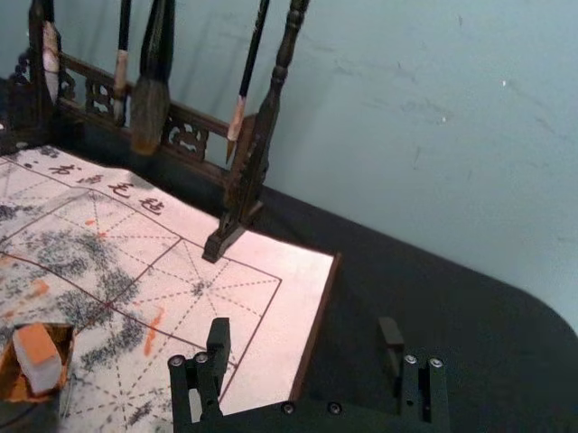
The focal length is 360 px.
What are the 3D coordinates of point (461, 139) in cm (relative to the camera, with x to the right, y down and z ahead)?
(18.8, -8.3, 38.0)

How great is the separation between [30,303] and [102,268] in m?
0.052

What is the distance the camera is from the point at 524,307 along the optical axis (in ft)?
1.300

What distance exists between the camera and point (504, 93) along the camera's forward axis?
13.87 inches

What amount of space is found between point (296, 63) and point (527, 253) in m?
0.345

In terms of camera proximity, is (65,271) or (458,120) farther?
(458,120)

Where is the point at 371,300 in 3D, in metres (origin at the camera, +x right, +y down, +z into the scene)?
(0.079, 0.078, 0.330)

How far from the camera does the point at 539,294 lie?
0.427m

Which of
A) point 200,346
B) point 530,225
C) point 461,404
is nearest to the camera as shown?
point 200,346

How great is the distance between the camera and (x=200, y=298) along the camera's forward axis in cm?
27.4

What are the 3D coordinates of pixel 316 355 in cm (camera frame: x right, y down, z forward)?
(2.2, 10.3, 26.2)

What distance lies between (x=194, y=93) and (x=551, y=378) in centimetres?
47.7

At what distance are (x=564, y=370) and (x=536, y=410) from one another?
7.8cm

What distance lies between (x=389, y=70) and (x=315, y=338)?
28.0 cm

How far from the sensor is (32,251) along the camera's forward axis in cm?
26.3

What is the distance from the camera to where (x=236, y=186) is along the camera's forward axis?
11.76 inches

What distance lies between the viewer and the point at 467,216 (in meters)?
0.412

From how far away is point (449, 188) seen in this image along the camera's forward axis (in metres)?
0.405

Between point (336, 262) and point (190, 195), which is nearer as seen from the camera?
point (336, 262)

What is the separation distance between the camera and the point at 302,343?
0.873 ft

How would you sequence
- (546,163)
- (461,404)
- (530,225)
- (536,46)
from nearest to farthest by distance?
(461,404) → (536,46) → (546,163) → (530,225)

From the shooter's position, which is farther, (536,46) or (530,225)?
(530,225)

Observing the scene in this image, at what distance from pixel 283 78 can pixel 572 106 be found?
0.287 meters
